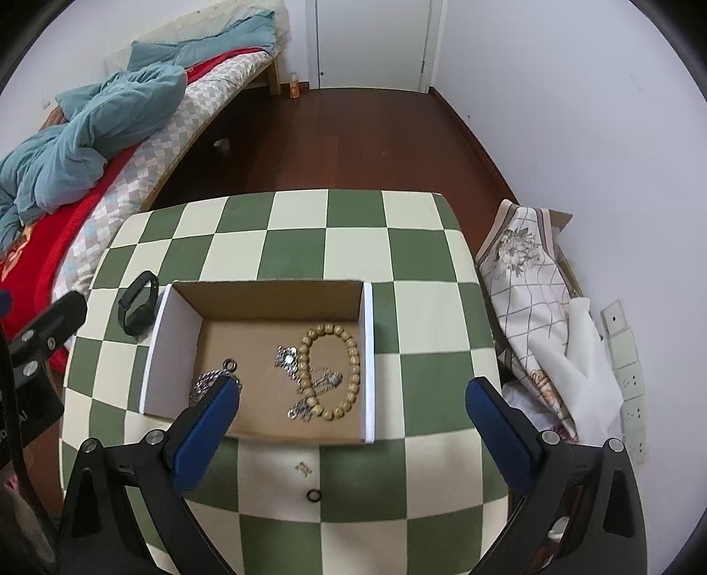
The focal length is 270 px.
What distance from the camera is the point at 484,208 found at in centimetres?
102.5

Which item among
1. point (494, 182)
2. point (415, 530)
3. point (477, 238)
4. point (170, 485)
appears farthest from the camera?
point (494, 182)

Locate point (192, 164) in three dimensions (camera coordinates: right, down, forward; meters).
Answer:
(-0.853, -0.727, 1.144)

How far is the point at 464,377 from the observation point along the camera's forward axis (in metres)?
0.245

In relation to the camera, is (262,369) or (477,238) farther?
(477,238)

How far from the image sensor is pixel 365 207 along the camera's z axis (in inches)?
13.76

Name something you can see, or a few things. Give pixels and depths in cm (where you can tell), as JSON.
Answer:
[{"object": "wooden bead bracelet", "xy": [353, 354]}, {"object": "shallow cardboard box", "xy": [264, 296], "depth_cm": 22.7}, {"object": "wall socket strip", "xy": [627, 367]}, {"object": "small black ring", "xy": [312, 495]}, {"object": "green-and-cream checkered table", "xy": [353, 243], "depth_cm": 31.9}, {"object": "tiny earring", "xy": [303, 469], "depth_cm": 20.3}]

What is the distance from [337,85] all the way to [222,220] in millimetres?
2049

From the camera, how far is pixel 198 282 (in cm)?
20.8

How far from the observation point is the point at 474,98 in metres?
1.086

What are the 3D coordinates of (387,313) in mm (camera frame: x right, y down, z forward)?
(36, 14, 277)

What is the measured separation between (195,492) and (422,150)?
1497 millimetres

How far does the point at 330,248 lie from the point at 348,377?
0.493ft

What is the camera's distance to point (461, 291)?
0.291 meters

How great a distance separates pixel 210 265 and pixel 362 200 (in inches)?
8.54

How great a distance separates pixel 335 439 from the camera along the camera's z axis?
0.214 metres

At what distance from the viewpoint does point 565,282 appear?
0.590m

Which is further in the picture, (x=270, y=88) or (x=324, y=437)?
(x=270, y=88)
